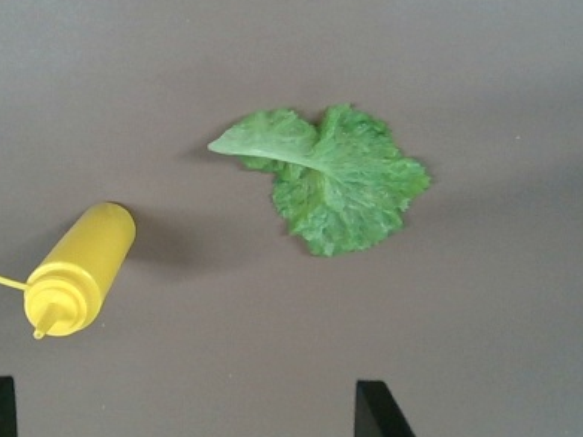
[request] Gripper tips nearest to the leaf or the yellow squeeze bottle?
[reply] yellow squeeze bottle
